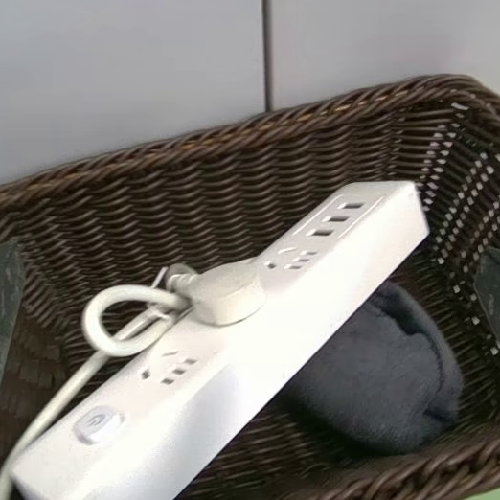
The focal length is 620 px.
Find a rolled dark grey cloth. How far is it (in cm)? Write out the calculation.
Pixel: (384, 379)
Edges: (341, 434), (440, 331)
Size in pixels = sqrt((440 - 341)**2 + (434 - 331)**2) = 143 px
Real size ~ 7.0 cm
Distance from the camera = focal length * real size / size in pixels = 620 * 7.0 / 143 = 30.3 cm
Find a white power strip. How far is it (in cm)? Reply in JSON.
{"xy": [215, 365], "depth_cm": 24.5}
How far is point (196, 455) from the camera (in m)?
0.239
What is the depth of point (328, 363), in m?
0.297
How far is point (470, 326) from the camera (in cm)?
34.7
